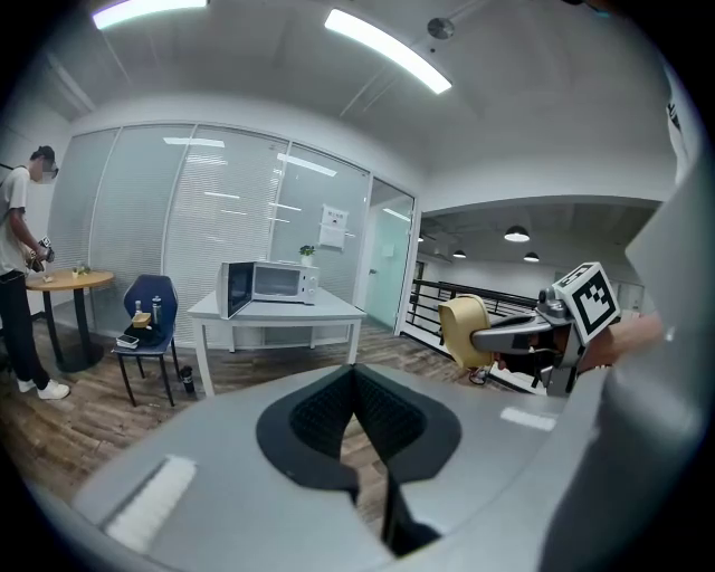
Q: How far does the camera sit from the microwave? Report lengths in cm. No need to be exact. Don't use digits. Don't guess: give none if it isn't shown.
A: One hundred two centimetres.
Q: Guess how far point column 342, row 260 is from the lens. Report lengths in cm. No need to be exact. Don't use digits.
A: Two hundred eight centimetres.
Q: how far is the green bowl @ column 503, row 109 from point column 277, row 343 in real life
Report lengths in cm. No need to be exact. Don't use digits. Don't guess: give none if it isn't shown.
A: none
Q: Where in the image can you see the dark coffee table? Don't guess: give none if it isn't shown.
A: none
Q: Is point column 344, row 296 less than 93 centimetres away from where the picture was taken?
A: No.
